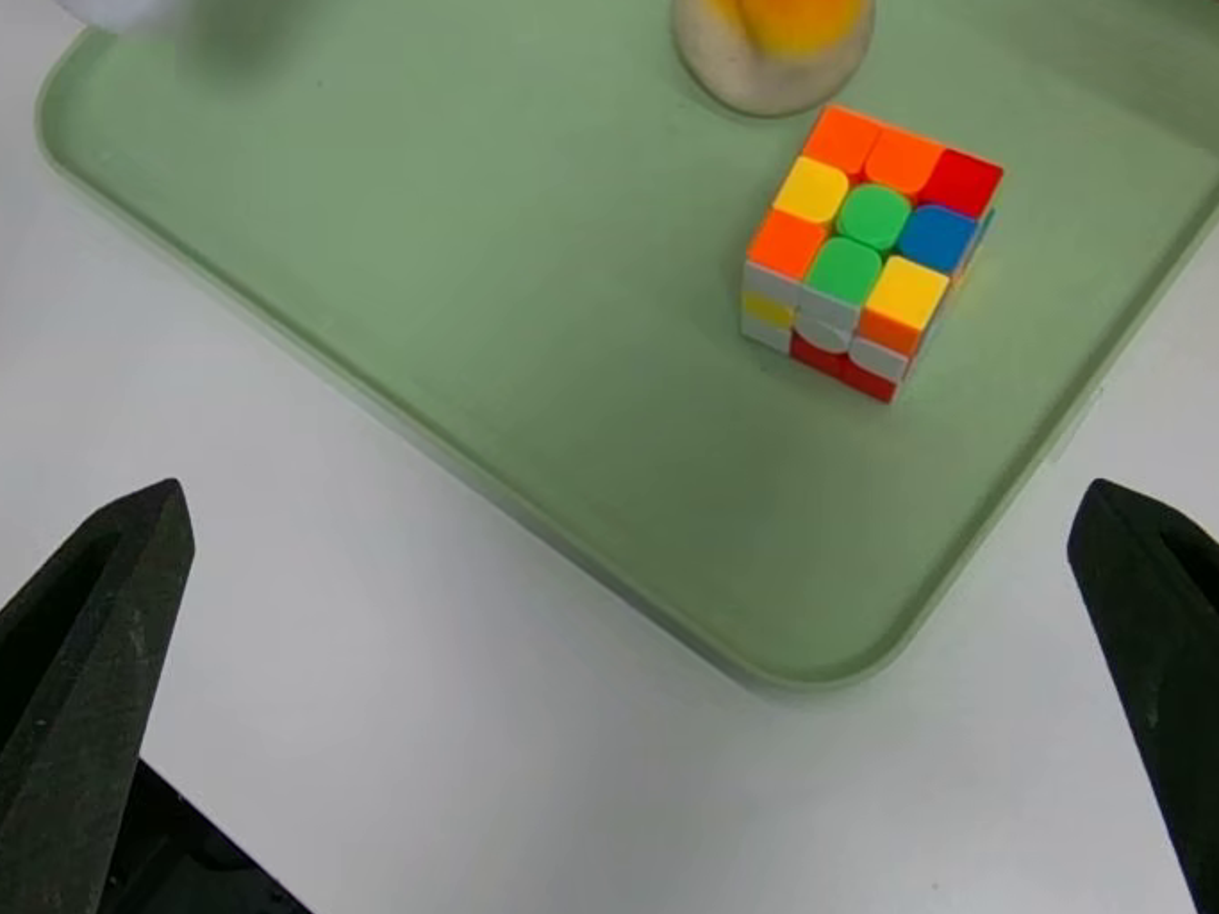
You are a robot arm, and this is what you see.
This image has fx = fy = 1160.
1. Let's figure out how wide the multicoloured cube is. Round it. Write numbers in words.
Six centimetres.
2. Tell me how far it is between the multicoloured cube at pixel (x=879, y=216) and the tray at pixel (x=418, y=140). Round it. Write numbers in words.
Eighteen centimetres.
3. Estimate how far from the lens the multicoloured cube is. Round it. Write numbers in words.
Thirty-three centimetres.
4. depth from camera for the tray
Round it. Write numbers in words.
Forty-two centimetres.
